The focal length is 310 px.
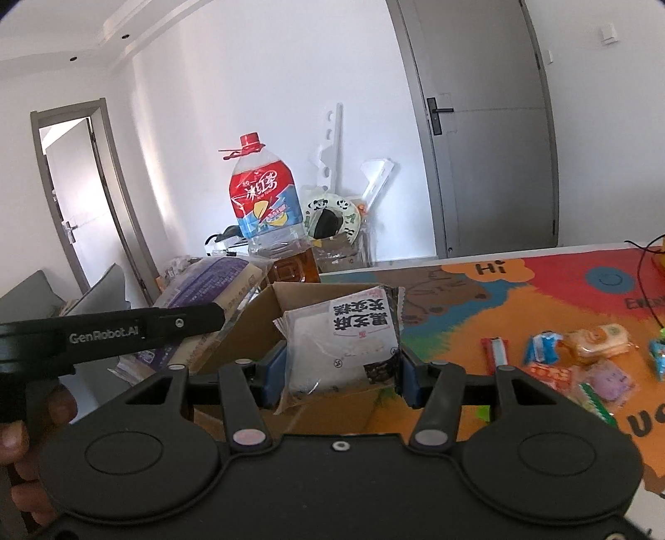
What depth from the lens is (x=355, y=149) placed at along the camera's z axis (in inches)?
71.51

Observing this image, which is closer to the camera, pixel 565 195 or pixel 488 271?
pixel 488 271

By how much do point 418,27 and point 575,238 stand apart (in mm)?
1557

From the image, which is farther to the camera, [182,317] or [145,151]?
[145,151]

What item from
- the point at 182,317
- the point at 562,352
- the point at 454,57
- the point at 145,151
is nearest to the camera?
the point at 182,317

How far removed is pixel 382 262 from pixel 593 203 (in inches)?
55.92

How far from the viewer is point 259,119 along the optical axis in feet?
6.055

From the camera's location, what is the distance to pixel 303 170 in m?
1.949

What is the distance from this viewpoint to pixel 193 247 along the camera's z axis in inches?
97.19

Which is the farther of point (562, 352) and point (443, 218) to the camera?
point (443, 218)

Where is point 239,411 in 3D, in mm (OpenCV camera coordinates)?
(-24, 33, 66)

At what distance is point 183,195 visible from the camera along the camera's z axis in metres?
2.257

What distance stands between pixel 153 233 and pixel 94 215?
687 mm

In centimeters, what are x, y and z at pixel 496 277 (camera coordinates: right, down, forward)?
(25.3, 0.6, 46.5)

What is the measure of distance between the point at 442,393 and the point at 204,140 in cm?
241.5

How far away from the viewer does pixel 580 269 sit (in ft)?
1.351

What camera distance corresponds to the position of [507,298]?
406mm

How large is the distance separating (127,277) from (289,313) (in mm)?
3087

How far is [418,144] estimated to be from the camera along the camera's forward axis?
171.3cm

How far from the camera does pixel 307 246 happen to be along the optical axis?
514 millimetres

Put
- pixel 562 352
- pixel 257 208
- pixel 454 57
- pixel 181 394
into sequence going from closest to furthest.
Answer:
1. pixel 181 394
2. pixel 562 352
3. pixel 257 208
4. pixel 454 57

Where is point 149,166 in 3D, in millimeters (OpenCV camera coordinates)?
(-1671, -932, 2198)

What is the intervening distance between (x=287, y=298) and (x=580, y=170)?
1.673m
